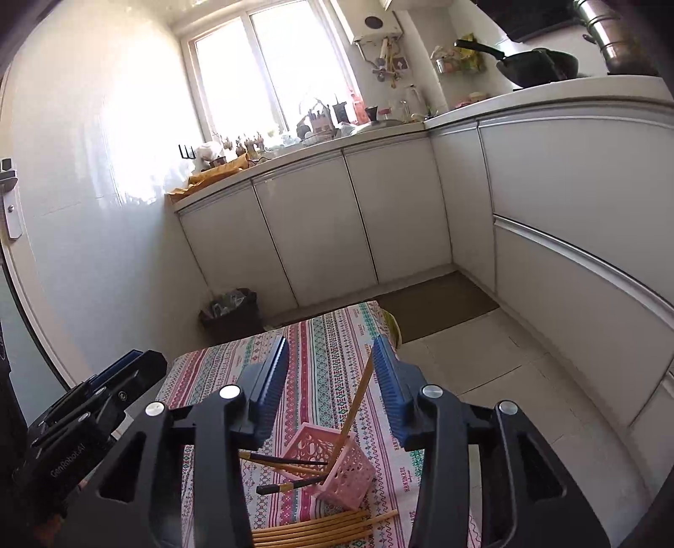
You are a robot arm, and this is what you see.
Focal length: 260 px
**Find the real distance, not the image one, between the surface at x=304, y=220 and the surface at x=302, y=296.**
37 cm

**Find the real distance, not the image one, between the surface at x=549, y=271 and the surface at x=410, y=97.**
129 cm

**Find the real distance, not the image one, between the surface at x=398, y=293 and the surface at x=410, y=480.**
106 cm

